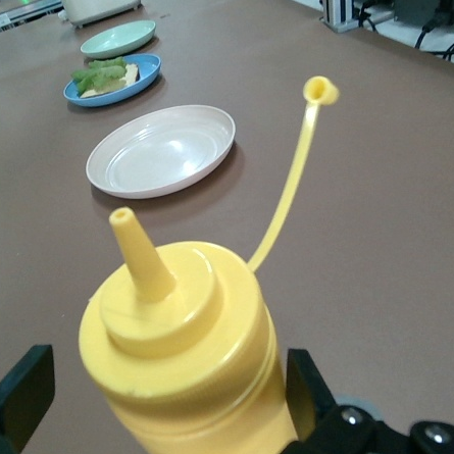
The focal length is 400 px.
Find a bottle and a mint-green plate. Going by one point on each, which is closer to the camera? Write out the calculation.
Bottle: pixel (180, 347), depth ~ 10.5 cm
Mint-green plate: pixel (120, 39), depth ~ 99.5 cm
Compare the depths: 10.5 < 99.5
Closer: bottle
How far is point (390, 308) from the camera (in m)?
0.284
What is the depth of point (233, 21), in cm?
91.4
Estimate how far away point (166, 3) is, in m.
1.239
